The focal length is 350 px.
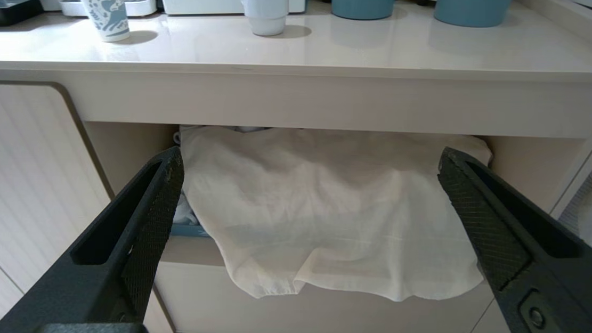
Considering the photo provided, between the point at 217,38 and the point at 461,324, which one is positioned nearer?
the point at 217,38

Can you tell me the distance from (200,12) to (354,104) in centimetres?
38.1

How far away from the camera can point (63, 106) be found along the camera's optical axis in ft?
1.765

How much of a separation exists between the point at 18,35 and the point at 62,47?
5.05 inches

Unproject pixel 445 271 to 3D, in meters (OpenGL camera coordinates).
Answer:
(0.329, -0.232, -0.772)

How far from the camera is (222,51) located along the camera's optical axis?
0.527 m

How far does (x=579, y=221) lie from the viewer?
74.8cm

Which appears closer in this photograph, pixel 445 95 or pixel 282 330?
pixel 445 95

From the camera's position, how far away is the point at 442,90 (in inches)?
19.23

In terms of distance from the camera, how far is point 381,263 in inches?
30.39

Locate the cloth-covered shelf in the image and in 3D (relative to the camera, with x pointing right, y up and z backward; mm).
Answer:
(326,210), at (66, -96, -771)

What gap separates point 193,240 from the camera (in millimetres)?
853

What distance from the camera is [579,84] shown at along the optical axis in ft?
1.544

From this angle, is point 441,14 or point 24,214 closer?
point 441,14

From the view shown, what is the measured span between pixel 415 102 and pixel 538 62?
0.170m

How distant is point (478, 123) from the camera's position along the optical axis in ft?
1.706

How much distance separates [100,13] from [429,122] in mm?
533

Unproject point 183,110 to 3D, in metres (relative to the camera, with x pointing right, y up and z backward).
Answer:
(-0.177, 0.090, -0.541)
